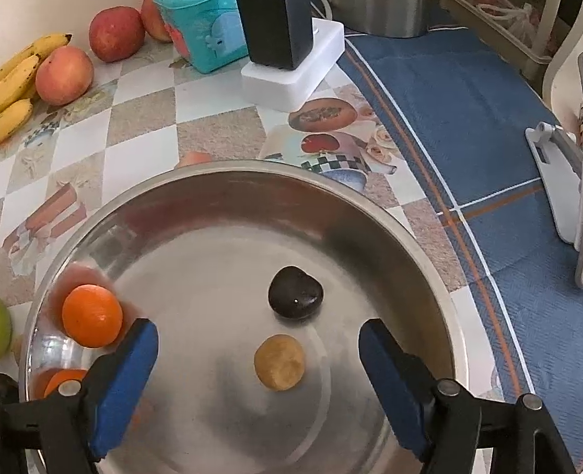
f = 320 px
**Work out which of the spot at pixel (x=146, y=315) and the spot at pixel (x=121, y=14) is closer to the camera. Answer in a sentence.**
Of the spot at pixel (x=146, y=315) and the spot at pixel (x=121, y=14), nearest the camera position is the spot at pixel (x=146, y=315).

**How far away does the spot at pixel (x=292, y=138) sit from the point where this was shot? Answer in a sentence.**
The spot at pixel (x=292, y=138) lies at roughly 0.225 metres from the camera.

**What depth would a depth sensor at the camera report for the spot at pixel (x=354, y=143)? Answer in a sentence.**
The camera sees the spot at pixel (x=354, y=143) at a depth of 0.219 metres.

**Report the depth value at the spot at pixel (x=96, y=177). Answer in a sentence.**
The spot at pixel (x=96, y=177) is at a depth of 0.222 metres.

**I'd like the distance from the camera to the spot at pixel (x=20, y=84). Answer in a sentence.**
Measured from the camera, the spot at pixel (x=20, y=84) is 0.246 metres away.

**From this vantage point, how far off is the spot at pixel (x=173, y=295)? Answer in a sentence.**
The camera sees the spot at pixel (x=173, y=295) at a depth of 0.177 metres.

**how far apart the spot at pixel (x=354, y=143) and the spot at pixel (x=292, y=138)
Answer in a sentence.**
A straight line from the spot at pixel (x=354, y=143) to the spot at pixel (x=292, y=138) would be 0.045 metres long.

